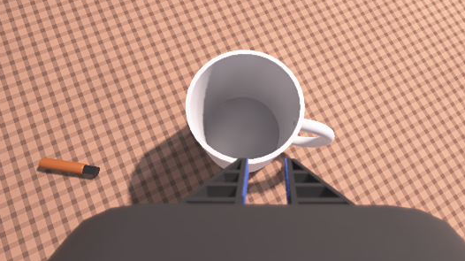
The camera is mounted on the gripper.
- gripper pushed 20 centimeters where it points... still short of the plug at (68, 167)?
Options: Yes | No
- No
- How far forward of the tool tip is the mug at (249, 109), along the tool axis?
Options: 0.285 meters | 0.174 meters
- 0.174 meters
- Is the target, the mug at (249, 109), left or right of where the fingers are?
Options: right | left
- left
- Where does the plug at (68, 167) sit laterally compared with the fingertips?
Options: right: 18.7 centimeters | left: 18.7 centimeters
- left: 18.7 centimeters
